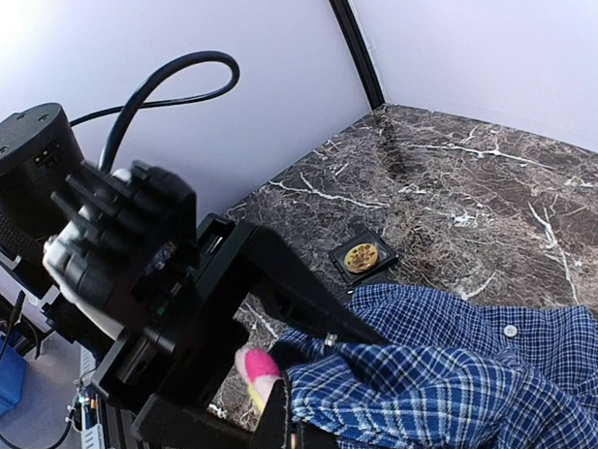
So how far away from us is point 339,10 in this picture? No need to be exact.
About 638 mm.
So how far away from us is point 435,63 in this picture? No need to be exact.
About 558 mm.
So how far away from us is point 442,188 in this picture? No need to be exact.
About 450 mm.
So how far away from us is point 386,107 in this picture? No need to be exact.
About 735 mm.
So how far away from us is point 141,374 in this picture? No need to be exact.
About 114 mm.
So how far away from us is point 210,156 in this picture? No need to be exact.
About 628 mm.
In this picture, how far from the camera is point 476,204? No need to be exact.
About 400 mm.
